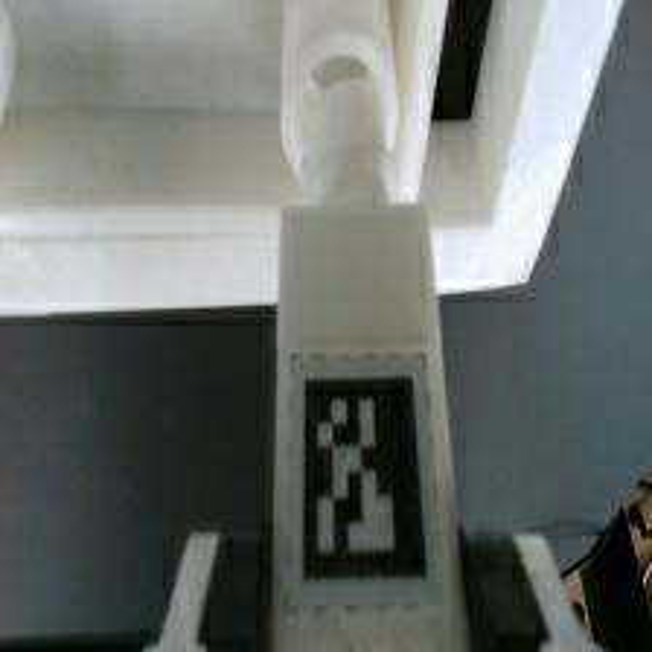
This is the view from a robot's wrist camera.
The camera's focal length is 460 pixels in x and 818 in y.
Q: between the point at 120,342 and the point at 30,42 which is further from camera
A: the point at 120,342
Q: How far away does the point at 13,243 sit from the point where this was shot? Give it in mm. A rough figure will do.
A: 143 millimeters
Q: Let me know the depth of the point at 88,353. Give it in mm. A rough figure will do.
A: 220 millimeters
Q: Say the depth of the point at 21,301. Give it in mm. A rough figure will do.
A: 153 millimeters
